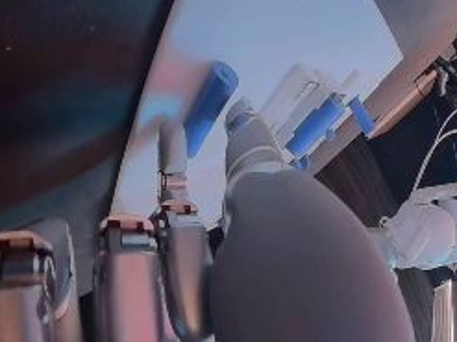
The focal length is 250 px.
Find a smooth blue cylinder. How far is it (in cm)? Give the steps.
Position in the image: (332, 109)
Endpoints: (290, 151), (341, 100)
Size in pixels = √((341 − 290)² + (151 − 100)²) = 72 px
Real size ≈ 5.9 cm
Distance from the camera = focal length × real size ÷ size in pixels = 250 × 5.9 ÷ 72 = 20.5 cm
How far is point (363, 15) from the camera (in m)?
0.152
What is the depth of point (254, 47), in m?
0.125
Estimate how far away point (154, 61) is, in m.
0.098
